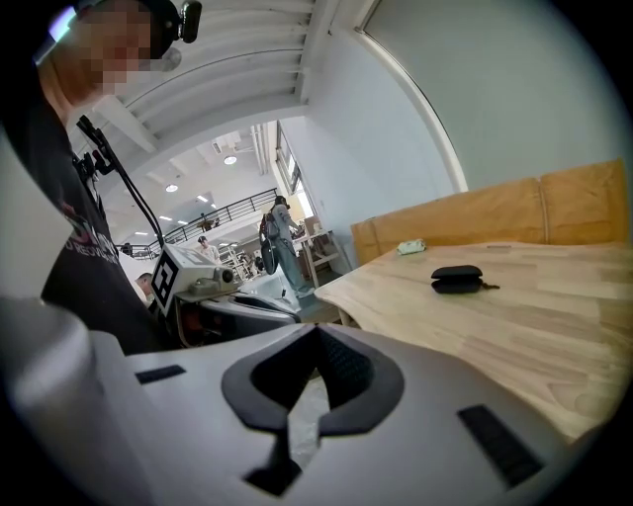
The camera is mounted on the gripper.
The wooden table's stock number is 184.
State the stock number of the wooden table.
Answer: Stock number 184
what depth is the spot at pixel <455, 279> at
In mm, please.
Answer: 364 millimetres.
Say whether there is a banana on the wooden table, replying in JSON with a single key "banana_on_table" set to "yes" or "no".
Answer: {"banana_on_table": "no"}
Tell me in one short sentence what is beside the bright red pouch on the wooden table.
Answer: The pouch on the table is black, not red, and a small pale green item lies farther back on the table.
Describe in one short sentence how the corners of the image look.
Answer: The corners are dark, with heavy vignetting from the wide-angle lens.
